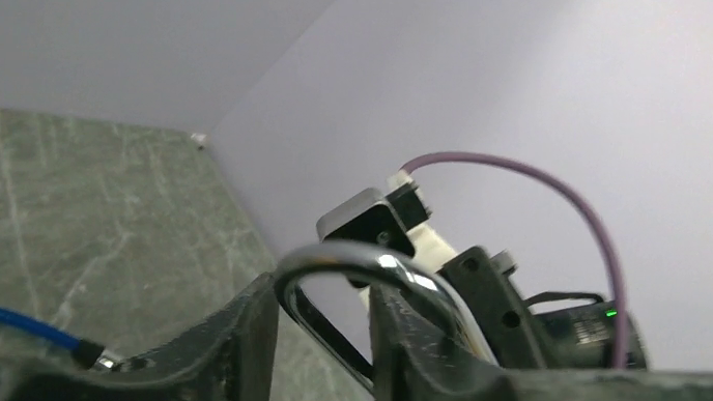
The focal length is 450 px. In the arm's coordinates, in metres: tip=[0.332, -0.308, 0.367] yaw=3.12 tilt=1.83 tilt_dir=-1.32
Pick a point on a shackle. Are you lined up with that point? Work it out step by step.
Shackle: at (362, 262)
Spot straight below the gripper: below the picture
Offset right in the picture ≈ 0.002 m
Offset up in the picture ≈ -0.003 m
Picture right, in the arm's axes = (cos(yaw), sin(yaw)) = (cos(3.12), sin(3.12)) = (-1.000, 0.022)
Picture up, in the arm's axes = (-sin(yaw), cos(yaw)) = (-0.022, -1.000)
Move = offset right × picture right + offset up × picture up = 0.002 × (-1.000, 0.022) + (-0.003) × (-0.022, -1.000) = (-0.002, 0.003) m
New position = tip + move = (0.332, -0.308) + (-0.002, 0.003) = (0.330, -0.305) m
Distance to move = √((-0.002)² + 0.003²) = 0.004 m
Lined up (within 0.02 m)? 0.004 < 0.02, so yes
